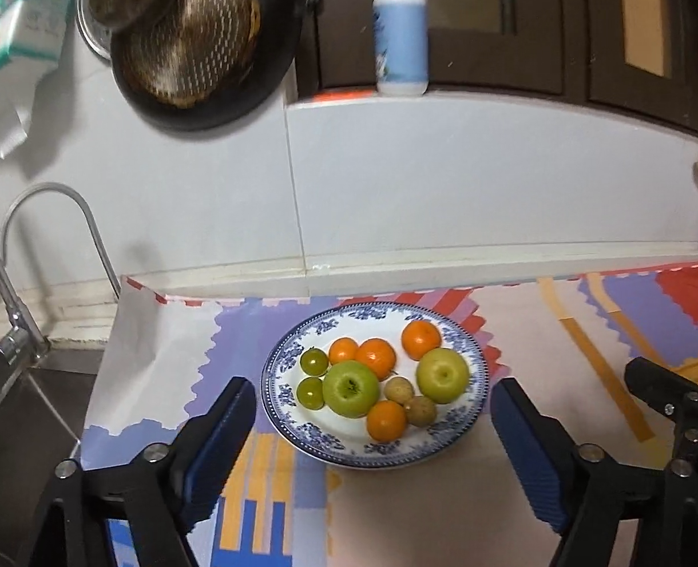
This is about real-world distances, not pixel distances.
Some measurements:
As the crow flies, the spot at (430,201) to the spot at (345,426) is 10.6 inches.
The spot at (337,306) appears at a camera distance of 16.6 inches.
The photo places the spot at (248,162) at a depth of 14.8 inches.
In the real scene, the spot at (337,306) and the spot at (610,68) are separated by 21.1 inches, point to point.
